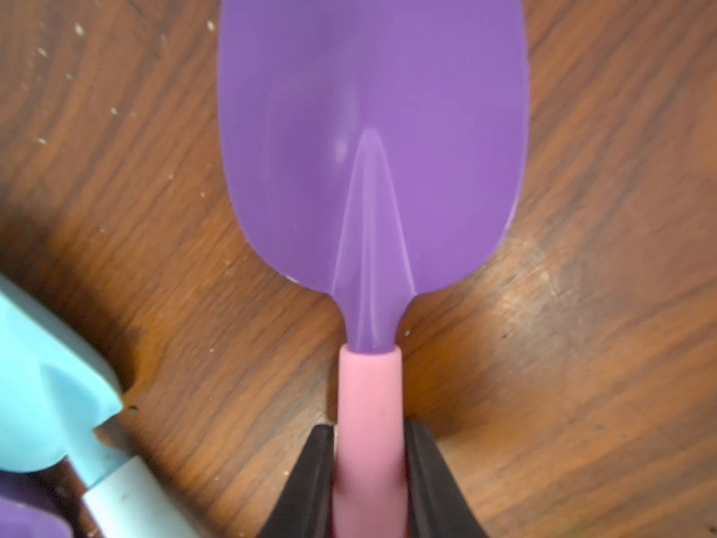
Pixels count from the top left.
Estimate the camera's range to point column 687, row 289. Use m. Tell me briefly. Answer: It's 0.081 m away.
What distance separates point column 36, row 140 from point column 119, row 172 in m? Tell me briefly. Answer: It's about 0.030 m.
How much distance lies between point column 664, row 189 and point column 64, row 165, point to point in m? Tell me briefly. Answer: About 0.175 m apart.
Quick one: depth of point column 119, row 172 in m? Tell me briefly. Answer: The depth is 0.096 m.
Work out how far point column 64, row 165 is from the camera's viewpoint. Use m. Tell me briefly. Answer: The depth is 0.097 m.
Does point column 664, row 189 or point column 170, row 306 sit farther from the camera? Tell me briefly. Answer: Point column 170, row 306 is more distant.
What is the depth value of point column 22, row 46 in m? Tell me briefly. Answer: Around 0.091 m.
